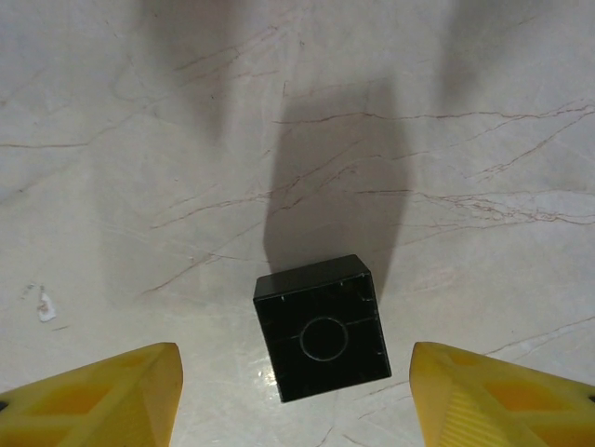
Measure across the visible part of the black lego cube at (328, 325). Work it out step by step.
True span ≈ 3.1 cm
Endpoints: (266, 341), (377, 314)
Span in the image = sqrt((377 - 266)^2 + (341 - 314)^2) = 114 px
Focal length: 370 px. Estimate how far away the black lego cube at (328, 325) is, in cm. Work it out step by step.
Depth = focal length * true span / span in the image = 370 * 3.1 / 114 = 10.1 cm
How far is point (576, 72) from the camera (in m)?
0.112
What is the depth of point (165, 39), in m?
0.106
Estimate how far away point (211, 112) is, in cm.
11.0
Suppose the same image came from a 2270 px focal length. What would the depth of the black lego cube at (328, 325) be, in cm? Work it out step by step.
Depth = focal length * true span / span in the image = 2270 * 3.1 / 114 = 61.7 cm
